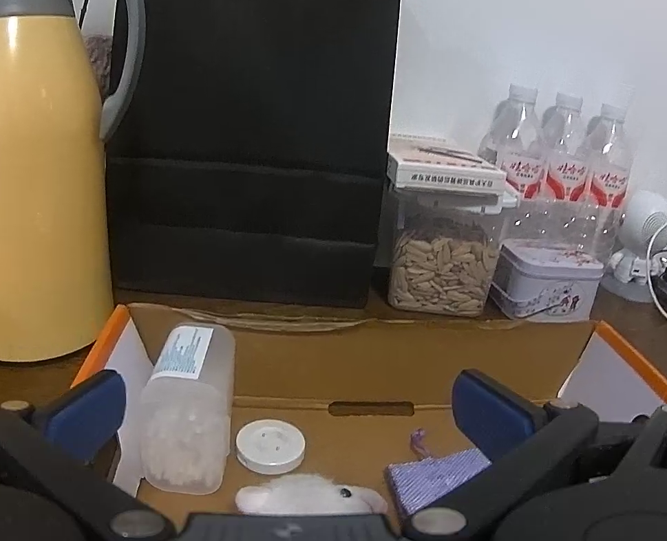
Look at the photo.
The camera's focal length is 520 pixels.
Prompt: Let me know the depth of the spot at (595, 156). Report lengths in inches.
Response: 21.3

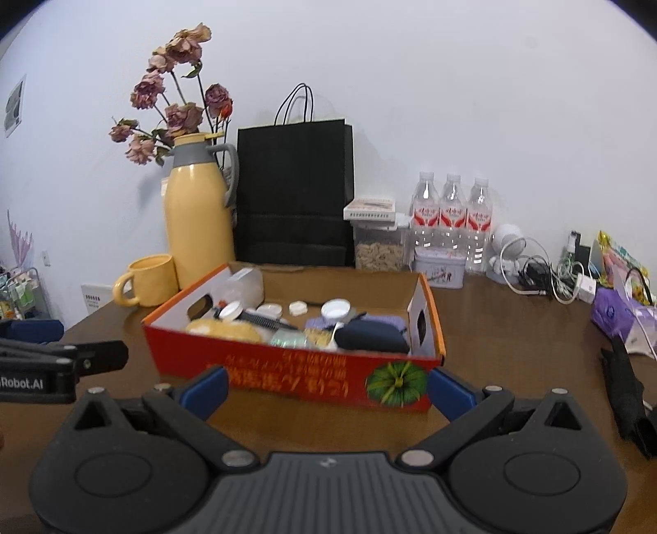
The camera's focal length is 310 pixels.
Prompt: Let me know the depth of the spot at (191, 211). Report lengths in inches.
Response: 20.3

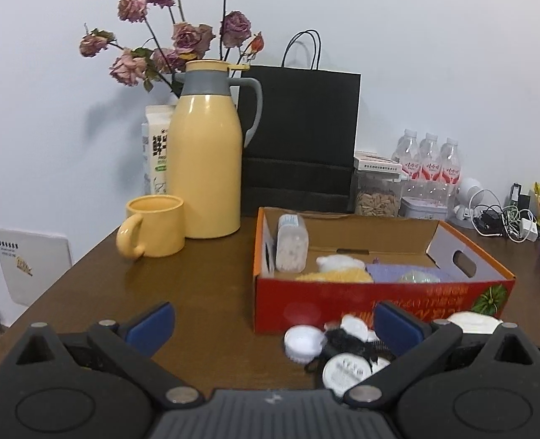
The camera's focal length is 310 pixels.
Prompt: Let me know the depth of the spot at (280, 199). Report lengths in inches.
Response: 26.5

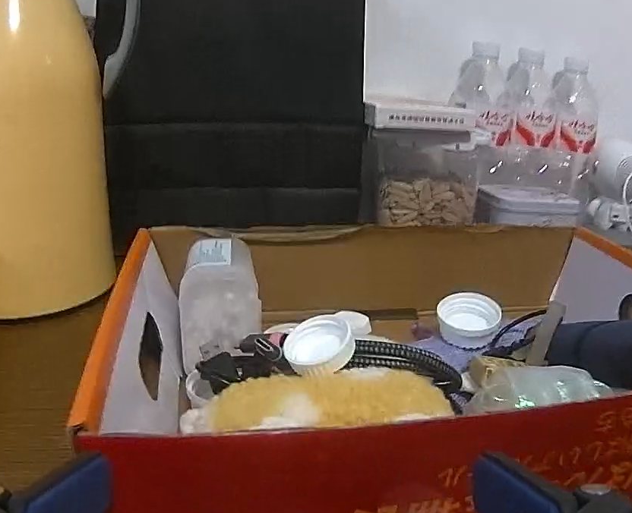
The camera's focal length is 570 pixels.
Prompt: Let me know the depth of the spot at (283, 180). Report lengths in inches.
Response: 21.1

